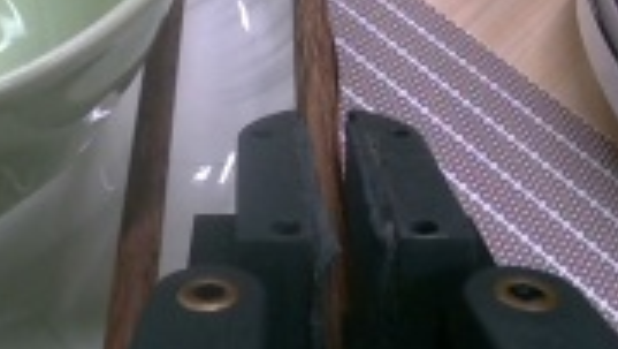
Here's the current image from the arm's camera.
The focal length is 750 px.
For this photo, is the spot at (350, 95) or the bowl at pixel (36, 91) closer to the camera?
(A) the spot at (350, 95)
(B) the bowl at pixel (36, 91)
B
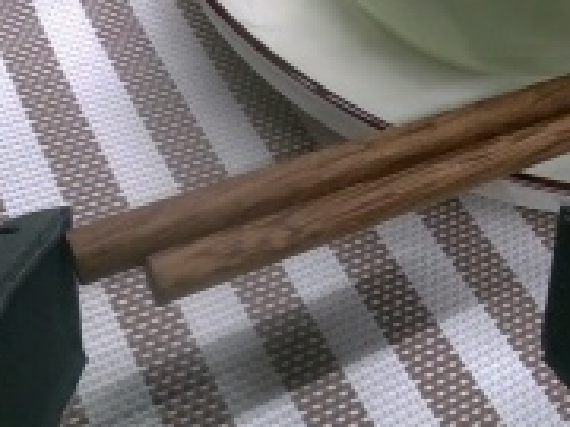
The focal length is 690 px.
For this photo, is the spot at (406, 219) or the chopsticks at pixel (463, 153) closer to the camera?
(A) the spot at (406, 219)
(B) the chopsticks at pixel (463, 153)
B
